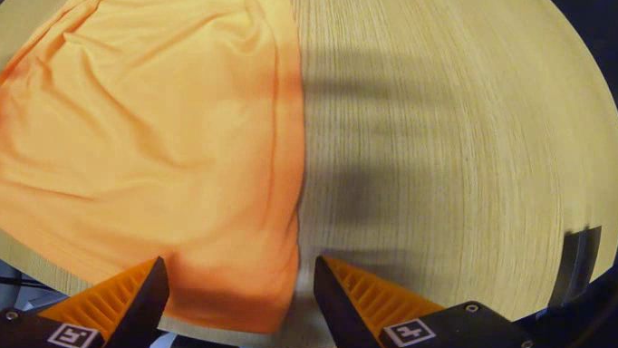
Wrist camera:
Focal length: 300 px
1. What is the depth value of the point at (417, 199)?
Depth: 15.0 cm.
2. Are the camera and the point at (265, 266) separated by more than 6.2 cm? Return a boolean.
true
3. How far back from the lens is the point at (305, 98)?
The point at (305, 98) sits about 16.7 cm away.
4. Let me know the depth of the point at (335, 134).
I'd say 16.0 cm.
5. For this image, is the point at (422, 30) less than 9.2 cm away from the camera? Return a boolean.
false
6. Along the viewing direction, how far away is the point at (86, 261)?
12.3 cm, roughly.
